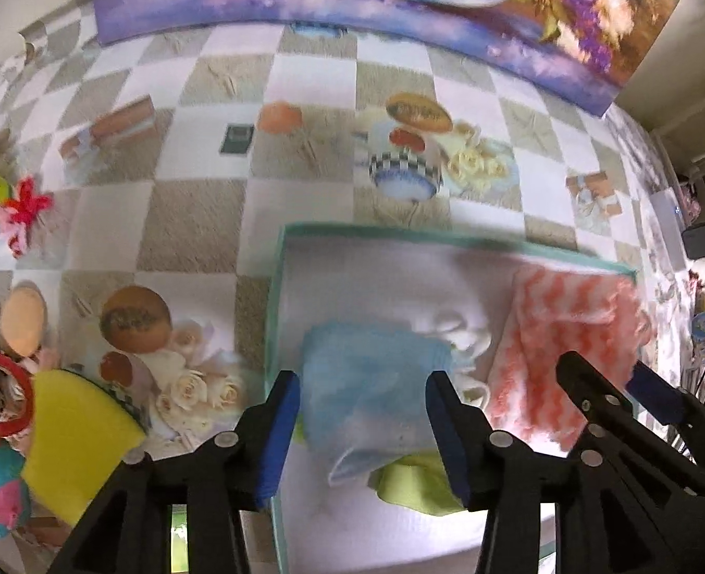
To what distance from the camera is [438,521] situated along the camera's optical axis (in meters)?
0.162

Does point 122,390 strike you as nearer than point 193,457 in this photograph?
No

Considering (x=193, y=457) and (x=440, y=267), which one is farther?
(x=440, y=267)

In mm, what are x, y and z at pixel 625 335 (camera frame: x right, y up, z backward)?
(146, -24, -123)

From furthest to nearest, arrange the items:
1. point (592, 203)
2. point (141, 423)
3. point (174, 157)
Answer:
1. point (592, 203)
2. point (174, 157)
3. point (141, 423)

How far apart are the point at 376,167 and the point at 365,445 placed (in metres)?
0.163

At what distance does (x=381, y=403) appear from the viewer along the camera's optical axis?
0.134m

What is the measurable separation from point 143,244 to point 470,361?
201mm

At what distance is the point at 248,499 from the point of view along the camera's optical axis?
0.201 feet

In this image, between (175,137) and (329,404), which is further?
(175,137)

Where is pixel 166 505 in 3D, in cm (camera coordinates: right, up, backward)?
(-5.1, -5.8, -6.0)

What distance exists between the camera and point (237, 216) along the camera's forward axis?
17.6 centimetres

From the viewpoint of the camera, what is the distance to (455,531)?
0.162 m

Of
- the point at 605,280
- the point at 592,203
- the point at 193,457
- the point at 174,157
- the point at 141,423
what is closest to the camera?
the point at 193,457

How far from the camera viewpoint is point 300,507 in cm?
15.0

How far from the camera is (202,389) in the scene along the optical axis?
156mm

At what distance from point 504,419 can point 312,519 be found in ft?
0.414

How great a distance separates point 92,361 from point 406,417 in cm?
18.5

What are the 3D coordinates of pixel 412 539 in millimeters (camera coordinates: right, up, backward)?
(38, -162, -157)

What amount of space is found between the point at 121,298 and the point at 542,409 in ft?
0.860

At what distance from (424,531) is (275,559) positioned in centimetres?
9.8

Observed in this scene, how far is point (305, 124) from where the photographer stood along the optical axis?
194mm

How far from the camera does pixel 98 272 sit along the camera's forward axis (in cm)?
15.4
